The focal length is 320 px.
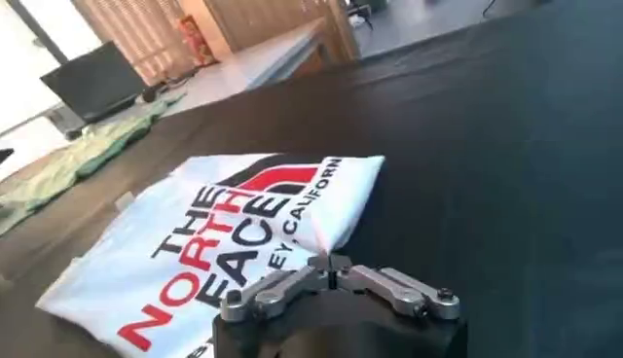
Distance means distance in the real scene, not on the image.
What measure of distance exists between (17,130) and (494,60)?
11.437 feet

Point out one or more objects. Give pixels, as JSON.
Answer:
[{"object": "T-shirt", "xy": [224, 234]}]

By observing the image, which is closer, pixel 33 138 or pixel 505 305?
pixel 505 305

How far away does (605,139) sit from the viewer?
0.680 ft

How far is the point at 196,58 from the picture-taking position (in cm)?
142.7

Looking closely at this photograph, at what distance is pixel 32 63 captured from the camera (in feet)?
8.794

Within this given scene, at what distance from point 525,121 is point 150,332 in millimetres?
323

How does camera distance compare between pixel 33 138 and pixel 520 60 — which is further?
pixel 33 138

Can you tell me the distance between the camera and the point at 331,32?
3.676 feet

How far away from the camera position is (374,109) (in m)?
0.390

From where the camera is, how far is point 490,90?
314 millimetres

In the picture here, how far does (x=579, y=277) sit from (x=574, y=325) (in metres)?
0.025

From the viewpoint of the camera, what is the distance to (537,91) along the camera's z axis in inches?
11.04

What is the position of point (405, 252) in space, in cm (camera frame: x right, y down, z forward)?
(5.7, 4.2, 20.3)

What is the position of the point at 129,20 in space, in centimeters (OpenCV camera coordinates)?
(-103.0, -91.3, 177.3)

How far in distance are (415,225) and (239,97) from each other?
0.614 m

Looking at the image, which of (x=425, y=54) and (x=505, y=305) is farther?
(x=425, y=54)

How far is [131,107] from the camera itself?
1418 millimetres
